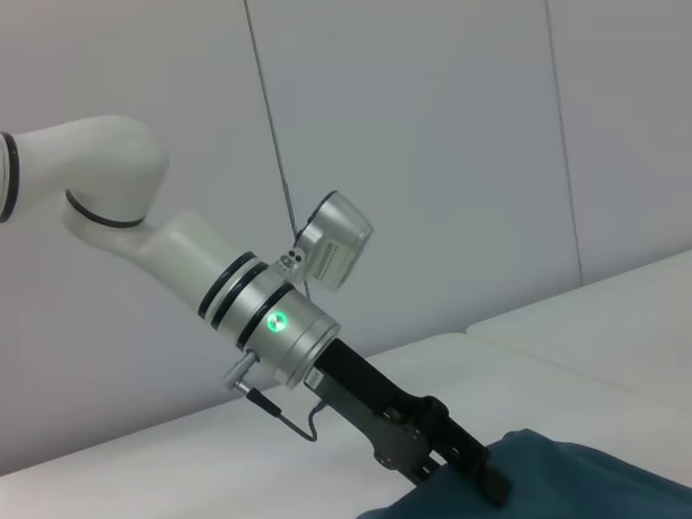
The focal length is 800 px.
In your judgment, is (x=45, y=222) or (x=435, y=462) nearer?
(x=435, y=462)

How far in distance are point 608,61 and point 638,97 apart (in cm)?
6.9

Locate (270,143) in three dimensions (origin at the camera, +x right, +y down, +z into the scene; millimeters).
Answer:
(-87, -134, 924)

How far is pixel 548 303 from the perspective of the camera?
3.446 feet

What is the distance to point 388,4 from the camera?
94.9 cm

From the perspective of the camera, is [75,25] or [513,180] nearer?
[75,25]

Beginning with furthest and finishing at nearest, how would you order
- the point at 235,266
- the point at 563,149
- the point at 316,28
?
1. the point at 563,149
2. the point at 316,28
3. the point at 235,266

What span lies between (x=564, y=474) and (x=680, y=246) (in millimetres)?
660

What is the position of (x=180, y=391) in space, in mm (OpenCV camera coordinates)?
(-191, 152, 920)

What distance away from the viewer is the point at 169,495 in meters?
0.708

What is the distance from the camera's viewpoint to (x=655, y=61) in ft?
3.568

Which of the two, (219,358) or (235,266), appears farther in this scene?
(219,358)

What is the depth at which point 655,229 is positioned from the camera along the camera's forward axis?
1.133 meters

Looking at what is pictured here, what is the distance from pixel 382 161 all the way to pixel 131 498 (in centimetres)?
48.3

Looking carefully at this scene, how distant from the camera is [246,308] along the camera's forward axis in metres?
0.559

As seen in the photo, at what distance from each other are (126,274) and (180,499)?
0.282 meters

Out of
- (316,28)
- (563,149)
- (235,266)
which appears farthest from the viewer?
(563,149)

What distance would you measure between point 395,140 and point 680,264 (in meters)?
0.439

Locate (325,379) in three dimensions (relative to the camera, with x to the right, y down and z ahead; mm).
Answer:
(-14, 85, 561)

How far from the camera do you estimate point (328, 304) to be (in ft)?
3.194

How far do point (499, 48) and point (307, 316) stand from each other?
57.8cm

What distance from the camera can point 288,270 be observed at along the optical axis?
61.8 centimetres

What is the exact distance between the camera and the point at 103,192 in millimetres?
541
